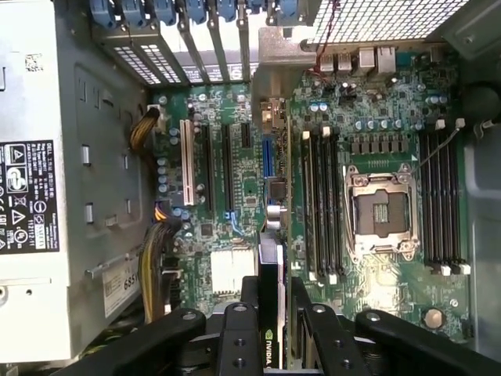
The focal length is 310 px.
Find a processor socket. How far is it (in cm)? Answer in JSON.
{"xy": [381, 200], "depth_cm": 31.9}
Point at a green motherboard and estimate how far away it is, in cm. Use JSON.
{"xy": [378, 119], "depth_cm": 32.0}
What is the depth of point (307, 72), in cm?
31.5
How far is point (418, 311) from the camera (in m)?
0.324
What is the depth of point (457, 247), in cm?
31.7
